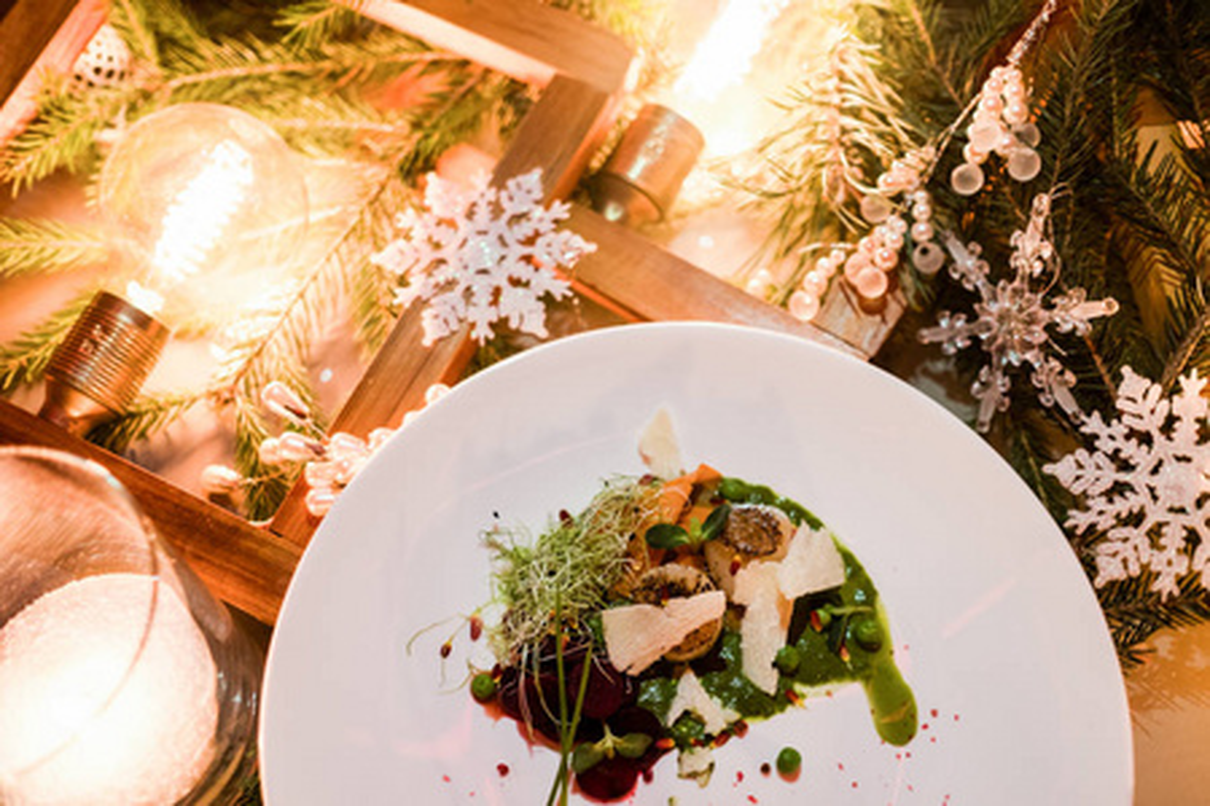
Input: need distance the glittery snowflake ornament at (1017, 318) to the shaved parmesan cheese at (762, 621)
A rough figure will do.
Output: Just about 15 cm.
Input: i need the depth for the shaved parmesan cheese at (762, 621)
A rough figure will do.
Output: Estimated at 54 cm.
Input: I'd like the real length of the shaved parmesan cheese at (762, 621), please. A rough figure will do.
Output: 5 cm.
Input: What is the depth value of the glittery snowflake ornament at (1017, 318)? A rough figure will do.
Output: Estimated at 58 cm.
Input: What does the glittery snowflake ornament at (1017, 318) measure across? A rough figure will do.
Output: Roughly 9 cm.
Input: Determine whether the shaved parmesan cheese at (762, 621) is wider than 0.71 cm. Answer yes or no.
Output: yes
